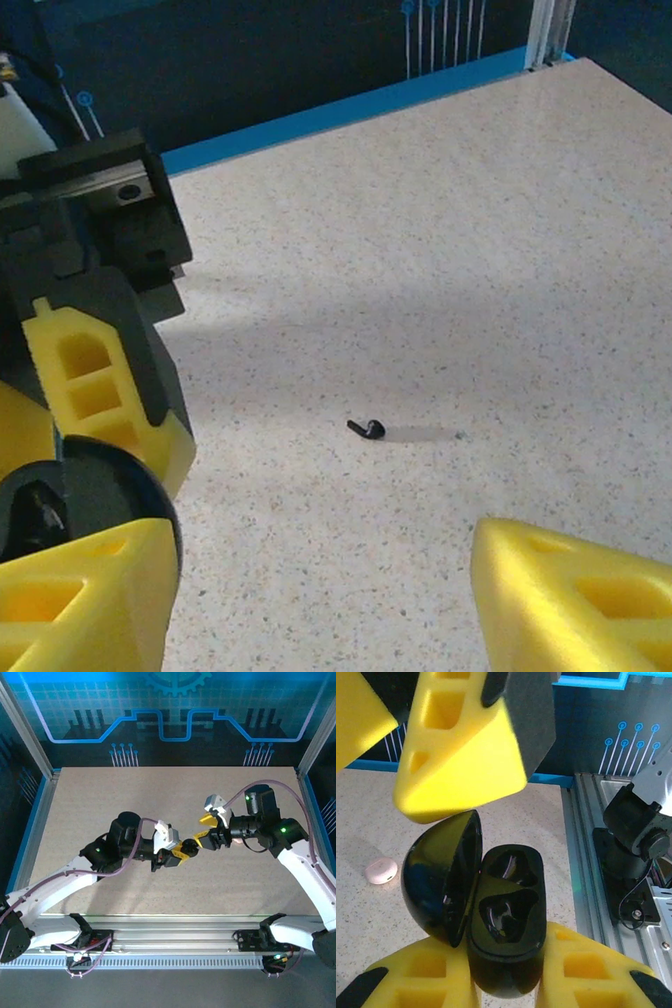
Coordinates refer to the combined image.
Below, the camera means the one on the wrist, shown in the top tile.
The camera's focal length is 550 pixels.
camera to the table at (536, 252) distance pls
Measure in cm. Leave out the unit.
54.6
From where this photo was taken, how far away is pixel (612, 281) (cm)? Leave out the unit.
51.2
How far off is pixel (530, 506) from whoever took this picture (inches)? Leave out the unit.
15.4
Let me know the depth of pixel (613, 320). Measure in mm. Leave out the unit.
486
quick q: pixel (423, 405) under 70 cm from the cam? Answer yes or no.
yes
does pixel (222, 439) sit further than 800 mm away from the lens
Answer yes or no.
no
